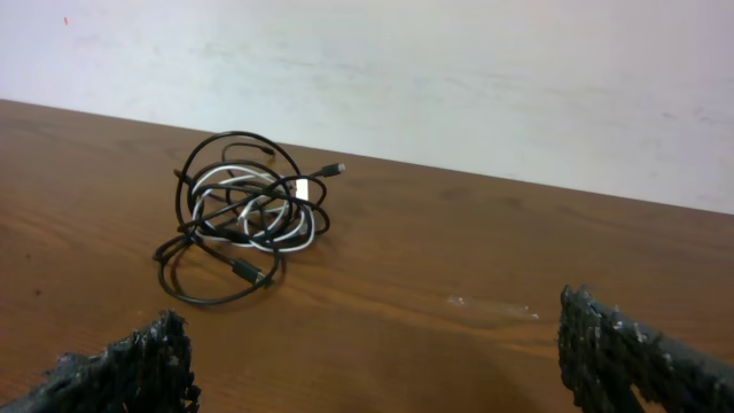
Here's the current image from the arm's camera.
Question: How far back from the lens is the white wall at column 460, row 69? Measure in cm.
Answer: 54.4 cm

Question: Check which of the spot at pixel column 283, row 254 and the spot at pixel column 419, row 160 is farther from the camera.
Answer: the spot at pixel column 419, row 160

Question: How far apart, point to point, are the spot at pixel column 72, row 148 and the white wall at column 460, row 69? Measure in cm.
Answer: 61.8 cm

